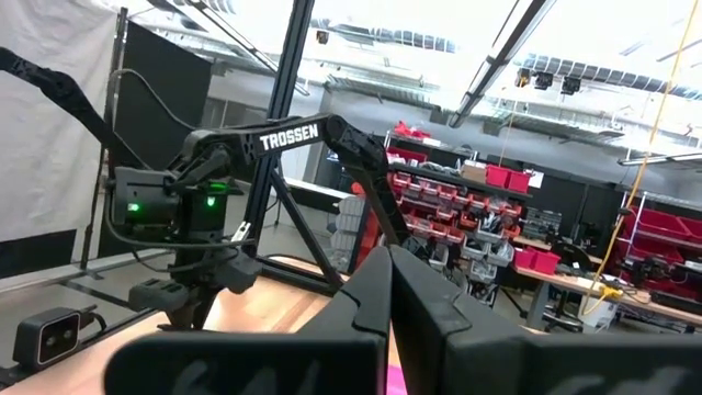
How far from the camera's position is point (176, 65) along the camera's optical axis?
101.72 inches

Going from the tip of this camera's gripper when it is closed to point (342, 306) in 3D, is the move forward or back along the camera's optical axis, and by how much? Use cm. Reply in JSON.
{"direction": "back", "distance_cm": 4.2}

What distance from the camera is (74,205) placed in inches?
86.80

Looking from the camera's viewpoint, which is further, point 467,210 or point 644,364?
point 467,210

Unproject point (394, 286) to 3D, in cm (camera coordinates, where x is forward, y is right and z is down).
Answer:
(8.7, 1.0, 2.1)

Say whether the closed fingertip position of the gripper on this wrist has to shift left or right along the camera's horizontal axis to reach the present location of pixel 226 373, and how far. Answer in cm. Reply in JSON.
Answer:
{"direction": "left", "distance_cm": 2.3}

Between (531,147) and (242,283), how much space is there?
481.4 centimetres

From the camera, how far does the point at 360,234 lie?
2765 millimetres

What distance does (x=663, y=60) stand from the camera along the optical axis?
327.7 centimetres

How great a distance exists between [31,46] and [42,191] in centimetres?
77.4

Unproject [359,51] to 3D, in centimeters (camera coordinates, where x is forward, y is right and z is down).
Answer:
(451.0, 8.2, -188.7)

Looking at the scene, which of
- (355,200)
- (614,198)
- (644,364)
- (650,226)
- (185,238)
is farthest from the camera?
(614,198)

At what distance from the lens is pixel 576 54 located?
3481mm

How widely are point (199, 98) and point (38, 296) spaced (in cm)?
170.8

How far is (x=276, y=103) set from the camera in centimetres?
76.6

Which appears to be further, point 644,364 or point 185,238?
point 185,238

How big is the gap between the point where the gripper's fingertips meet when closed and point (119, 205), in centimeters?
38.0

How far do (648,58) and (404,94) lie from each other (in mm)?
2513

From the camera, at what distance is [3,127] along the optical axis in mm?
1768

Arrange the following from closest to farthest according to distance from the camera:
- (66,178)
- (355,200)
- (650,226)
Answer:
(66,178)
(355,200)
(650,226)

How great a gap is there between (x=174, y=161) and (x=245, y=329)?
0.268m

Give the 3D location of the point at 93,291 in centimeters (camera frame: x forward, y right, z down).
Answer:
(221.0, -162.7, 57.8)

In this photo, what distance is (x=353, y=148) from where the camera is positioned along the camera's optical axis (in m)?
0.567

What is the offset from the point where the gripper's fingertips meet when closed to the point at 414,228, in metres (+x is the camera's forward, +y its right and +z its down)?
(2.244, 0.395, 0.176)

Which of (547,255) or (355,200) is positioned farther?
(355,200)

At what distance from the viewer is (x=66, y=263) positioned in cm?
227.8

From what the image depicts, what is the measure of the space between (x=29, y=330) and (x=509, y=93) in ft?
15.642
